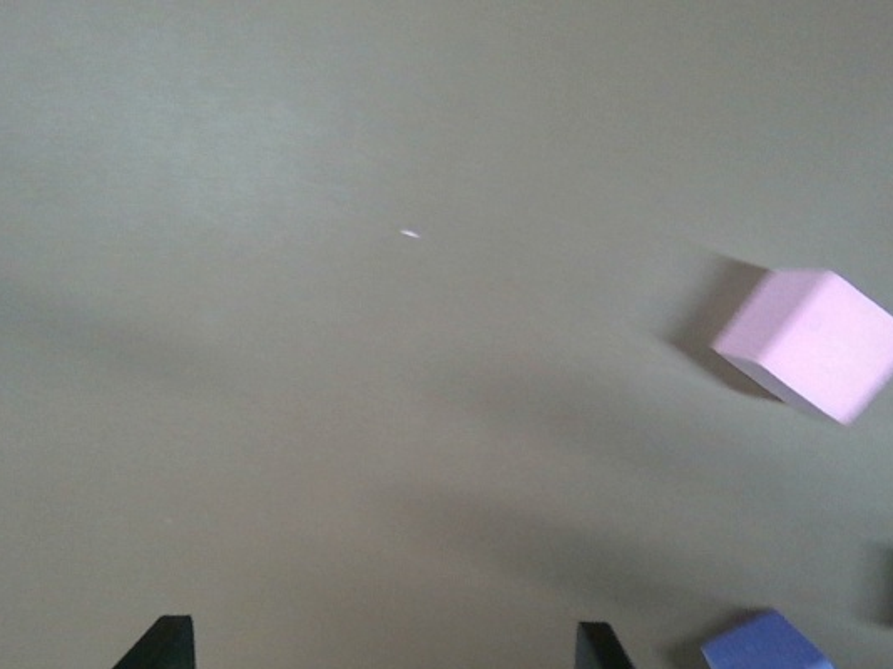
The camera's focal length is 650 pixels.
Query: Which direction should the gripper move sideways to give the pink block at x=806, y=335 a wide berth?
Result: left
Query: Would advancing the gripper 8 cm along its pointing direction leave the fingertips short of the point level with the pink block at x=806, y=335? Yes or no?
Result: yes
